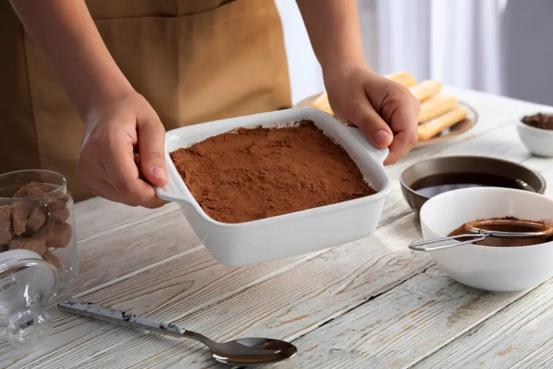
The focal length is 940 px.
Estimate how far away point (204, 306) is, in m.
0.90
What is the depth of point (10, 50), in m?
1.11
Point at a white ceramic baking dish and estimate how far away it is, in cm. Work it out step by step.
Position in the image: (289, 224)
Endpoints: (161, 197), (388, 192)
Apparent span = √((388 − 161)² + (197 − 192)²) = 227 px
Physical span ≈ 20.7 cm
Distance = focal length × physical span / apparent span = 940 × 20.7 / 227 = 85.7 cm
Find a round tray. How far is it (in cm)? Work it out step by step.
Position in the image: (436, 139)
Endpoints: (295, 105), (471, 127)
Apparent span = √((471 − 295)² + (127 − 105)²) = 177 px
Physical span ≈ 23.5 cm
Distance = focal length × physical span / apparent span = 940 × 23.5 / 177 = 124.8 cm
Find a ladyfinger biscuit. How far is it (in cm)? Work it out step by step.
Position in the image: (441, 123)
Endpoints: (419, 135), (466, 110)
Apparent span = √((466 − 419)² + (135 − 110)²) = 53 px
Physical span ≈ 7.1 cm
Distance = focal length × physical span / apparent span = 940 × 7.1 / 53 = 125.9 cm
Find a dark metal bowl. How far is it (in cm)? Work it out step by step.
Position in the image: (462, 168)
Endpoints: (399, 179), (540, 175)
Apparent span = √((540 − 399)² + (179 − 175)²) = 141 px
Physical span ≈ 16.1 cm
Distance = focal length × physical span / apparent span = 940 × 16.1 / 141 = 107.3 cm
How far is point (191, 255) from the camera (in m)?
0.98
